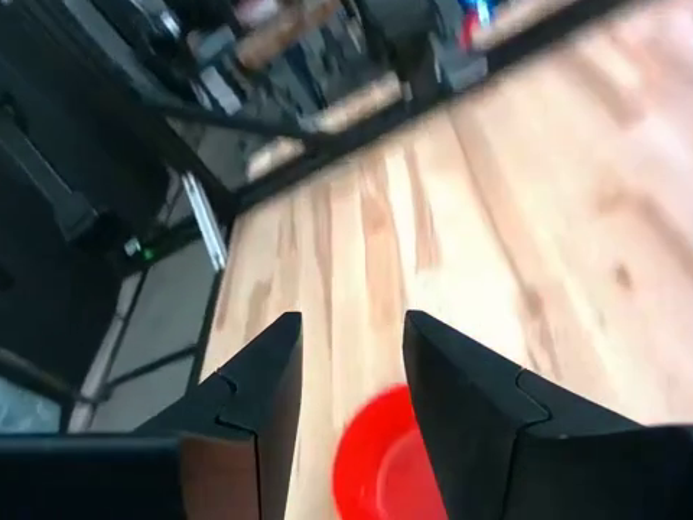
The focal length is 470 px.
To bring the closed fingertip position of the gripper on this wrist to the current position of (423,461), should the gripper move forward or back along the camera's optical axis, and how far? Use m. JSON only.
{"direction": "forward", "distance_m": 0.241}

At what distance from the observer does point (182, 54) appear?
5.789 ft

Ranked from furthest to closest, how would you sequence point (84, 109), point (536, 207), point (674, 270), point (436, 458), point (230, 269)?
point (84, 109) > point (230, 269) > point (536, 207) > point (674, 270) > point (436, 458)

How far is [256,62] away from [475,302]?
1594 millimetres

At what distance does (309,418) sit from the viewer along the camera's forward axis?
0.436 meters

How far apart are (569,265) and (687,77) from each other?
0.779ft

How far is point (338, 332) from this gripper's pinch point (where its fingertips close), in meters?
0.386

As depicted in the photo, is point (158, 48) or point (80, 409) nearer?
point (158, 48)

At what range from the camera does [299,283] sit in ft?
1.910

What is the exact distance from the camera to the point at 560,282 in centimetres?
39.3

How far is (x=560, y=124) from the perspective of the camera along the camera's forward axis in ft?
1.701

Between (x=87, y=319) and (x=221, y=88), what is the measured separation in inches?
70.96

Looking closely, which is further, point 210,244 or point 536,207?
point 210,244

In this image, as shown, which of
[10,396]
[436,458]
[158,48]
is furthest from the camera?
[10,396]

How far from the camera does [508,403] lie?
66mm

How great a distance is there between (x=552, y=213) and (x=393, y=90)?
414mm

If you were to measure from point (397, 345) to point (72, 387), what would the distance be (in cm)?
271.4

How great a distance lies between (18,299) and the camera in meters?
2.476

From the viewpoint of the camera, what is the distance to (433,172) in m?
0.586

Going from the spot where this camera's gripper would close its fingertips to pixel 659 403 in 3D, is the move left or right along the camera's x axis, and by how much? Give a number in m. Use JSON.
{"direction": "right", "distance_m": 0.190}

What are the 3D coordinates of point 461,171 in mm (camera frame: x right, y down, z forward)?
(133, -104, 558)

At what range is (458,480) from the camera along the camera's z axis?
0.080 m

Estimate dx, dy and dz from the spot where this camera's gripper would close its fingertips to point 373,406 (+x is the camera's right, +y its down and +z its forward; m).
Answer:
(0.015, 0.091, 0.242)

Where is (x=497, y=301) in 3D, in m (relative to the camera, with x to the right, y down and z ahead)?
(0.130, 0.035, 0.414)

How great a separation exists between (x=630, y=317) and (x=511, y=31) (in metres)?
0.496

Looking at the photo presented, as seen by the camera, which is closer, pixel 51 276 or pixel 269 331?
pixel 269 331

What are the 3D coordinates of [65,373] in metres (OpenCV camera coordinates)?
(-1.587, 0.640, 2.549)
